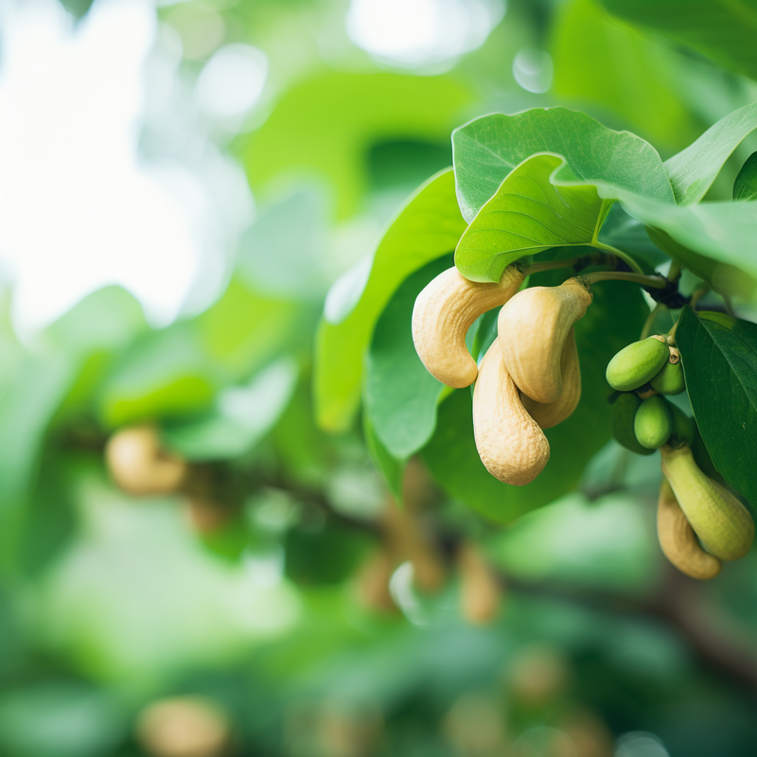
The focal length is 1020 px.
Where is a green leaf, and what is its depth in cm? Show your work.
Location: (375, 291)
Endpoints: (318, 422), (450, 170)
Size in the image = sqrt((450 - 318)**2 + (422 - 170)**2) = 284 px
True size ~ 12.0 cm
Distance = focal length * true size / size in the image = 1020 * 12.0 / 284 = 43.1 cm
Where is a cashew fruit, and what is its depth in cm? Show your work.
Location: (505, 425)
Endpoints: (486, 351), (522, 484)
Size in the image = sqrt((522 - 486)**2 + (484 - 351)**2) = 138 px
True size ~ 4.5 cm
Distance = focal length * true size / size in the image = 1020 * 4.5 / 138 = 33.3 cm
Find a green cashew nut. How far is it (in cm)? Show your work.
Location: (637, 363)
Endpoints: (608, 383), (666, 343)
Size in the image = sqrt((666 - 608)**2 + (383 - 343)**2) = 70 px
True size ~ 2.4 cm
Distance = focal length * true size / size in the image = 1020 * 2.4 / 70 = 35.0 cm
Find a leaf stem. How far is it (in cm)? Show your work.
Location: (626, 277)
Endpoints: (585, 275), (667, 282)
Size in the image = sqrt((667 - 585)**2 + (282 - 275)**2) = 82 px
True size ~ 3.0 cm
Distance = focal length * true size / size in the image = 1020 * 3.0 / 82 = 37.3 cm
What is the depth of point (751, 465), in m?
0.366
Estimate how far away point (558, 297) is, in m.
0.334
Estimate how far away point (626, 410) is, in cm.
37.4
